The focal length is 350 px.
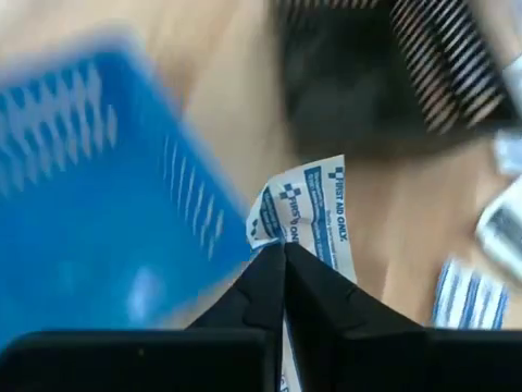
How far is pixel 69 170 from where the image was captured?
0.588 ft

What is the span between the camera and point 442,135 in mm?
197

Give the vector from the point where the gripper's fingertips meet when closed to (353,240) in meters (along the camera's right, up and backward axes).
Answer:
(0.041, -0.003, -0.075)

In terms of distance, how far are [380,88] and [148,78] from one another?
0.148 meters

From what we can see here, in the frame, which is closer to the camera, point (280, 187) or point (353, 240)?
point (280, 187)

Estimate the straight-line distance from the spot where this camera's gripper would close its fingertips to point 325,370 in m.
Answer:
0.046

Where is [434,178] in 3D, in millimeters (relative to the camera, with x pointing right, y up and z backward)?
(100, 10, -205)

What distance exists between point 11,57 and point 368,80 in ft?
0.722

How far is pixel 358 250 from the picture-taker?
0.182m

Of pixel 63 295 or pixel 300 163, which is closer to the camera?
pixel 63 295

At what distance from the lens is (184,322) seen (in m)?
0.159

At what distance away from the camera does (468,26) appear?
186 millimetres

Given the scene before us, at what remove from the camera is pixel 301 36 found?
0.237 m

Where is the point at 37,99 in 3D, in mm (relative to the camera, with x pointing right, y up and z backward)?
(-92, 40, -142)

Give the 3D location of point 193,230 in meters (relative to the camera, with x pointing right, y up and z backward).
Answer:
(-0.033, -0.017, -0.172)

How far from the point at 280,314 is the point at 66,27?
0.782 feet

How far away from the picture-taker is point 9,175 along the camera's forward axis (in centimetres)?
16.2

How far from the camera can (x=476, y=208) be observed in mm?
200

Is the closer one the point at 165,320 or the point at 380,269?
the point at 165,320

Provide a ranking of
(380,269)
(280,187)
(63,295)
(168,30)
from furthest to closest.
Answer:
(168,30) > (380,269) > (63,295) > (280,187)

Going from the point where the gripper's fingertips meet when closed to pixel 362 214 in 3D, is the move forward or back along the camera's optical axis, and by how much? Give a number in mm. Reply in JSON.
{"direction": "forward", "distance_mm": 81}

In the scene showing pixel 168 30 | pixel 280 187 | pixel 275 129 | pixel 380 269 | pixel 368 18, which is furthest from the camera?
pixel 368 18

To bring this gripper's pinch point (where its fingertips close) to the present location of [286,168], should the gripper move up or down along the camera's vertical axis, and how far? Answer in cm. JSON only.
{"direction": "up", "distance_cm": 3.5}

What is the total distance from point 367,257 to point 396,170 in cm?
5.7

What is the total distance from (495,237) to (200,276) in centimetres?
15.8

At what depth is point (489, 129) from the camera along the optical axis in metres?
0.170

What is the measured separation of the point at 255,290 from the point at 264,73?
0.583 ft
